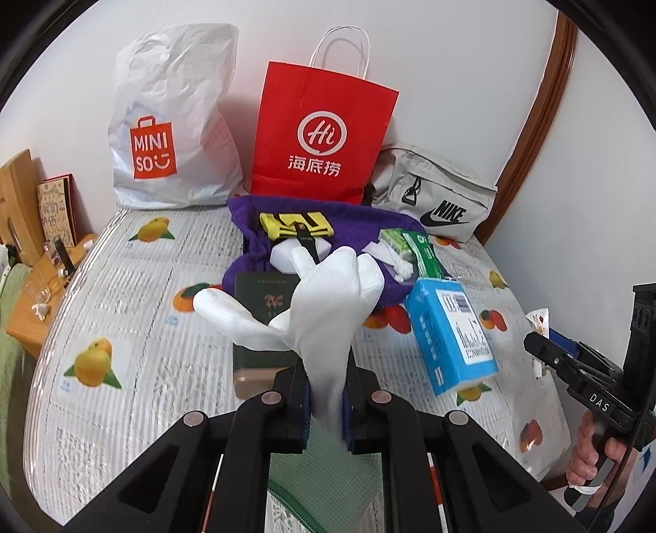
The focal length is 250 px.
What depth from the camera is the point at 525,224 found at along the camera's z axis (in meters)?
0.573

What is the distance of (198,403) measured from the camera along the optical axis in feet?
0.689

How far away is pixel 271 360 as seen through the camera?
0.203 m

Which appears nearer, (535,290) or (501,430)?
(501,430)

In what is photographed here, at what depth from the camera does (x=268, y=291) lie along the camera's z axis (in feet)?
0.819

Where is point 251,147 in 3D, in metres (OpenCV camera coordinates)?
(-0.145, -0.278, 0.442)

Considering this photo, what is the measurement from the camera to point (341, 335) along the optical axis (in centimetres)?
10.1

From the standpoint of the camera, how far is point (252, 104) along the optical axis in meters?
0.405

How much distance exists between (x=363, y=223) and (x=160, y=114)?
1.364ft

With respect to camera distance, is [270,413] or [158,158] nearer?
[270,413]

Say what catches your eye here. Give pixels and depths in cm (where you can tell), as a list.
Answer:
- grey Nike pouch (438, 193): 48.0 cm
- green tissue pack (422, 252): 40.8 cm
- white glove (324, 304)
- yellow-and-black folded cloth (290, 228): 35.1 cm
- fruit-print tablecloth (135, 320): 24.2 cm
- white Miniso bag (172, 135): 26.5 cm

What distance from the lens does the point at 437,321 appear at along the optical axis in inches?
11.55

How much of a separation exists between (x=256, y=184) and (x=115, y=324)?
35.3cm

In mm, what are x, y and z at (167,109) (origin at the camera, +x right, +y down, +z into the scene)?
(-218, -245, 235)

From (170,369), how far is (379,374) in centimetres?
24.0

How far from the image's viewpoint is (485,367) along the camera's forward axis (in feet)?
0.854

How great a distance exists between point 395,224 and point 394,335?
0.862ft

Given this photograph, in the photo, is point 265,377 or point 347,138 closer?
point 265,377
